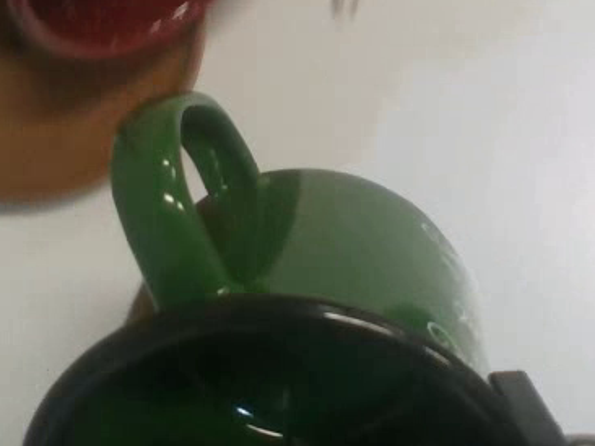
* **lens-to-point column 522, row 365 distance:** 14 in.
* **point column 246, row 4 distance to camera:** 15 in.
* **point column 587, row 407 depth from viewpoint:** 13 in.
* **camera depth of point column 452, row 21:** 14 in.
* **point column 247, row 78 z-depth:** 15 in.
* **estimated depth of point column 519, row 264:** 14 in.
